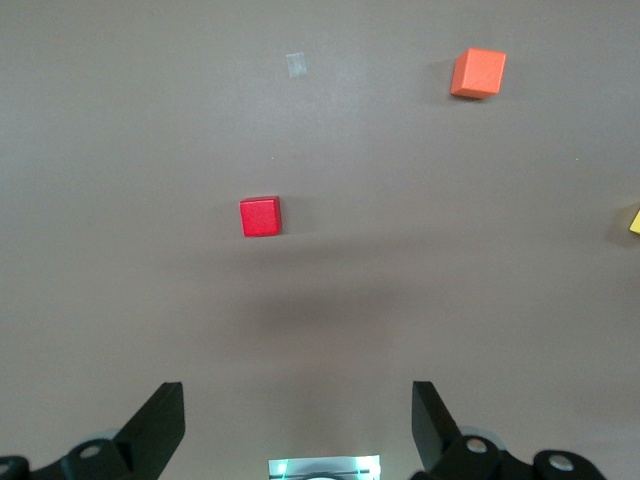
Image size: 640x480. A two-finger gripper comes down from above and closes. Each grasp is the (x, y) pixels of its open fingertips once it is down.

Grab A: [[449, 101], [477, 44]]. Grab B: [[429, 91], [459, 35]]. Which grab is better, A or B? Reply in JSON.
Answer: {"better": "A", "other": "slips"}

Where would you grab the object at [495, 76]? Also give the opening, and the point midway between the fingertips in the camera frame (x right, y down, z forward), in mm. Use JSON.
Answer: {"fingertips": [[441, 83], [503, 85]], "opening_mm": 85, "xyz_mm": [204, -217, 524]}

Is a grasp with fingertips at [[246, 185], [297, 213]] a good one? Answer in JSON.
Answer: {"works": false, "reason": "slips"}

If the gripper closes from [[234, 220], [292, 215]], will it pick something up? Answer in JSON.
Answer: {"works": true}

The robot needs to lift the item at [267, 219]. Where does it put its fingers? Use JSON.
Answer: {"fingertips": [[238, 217], [287, 212]]}

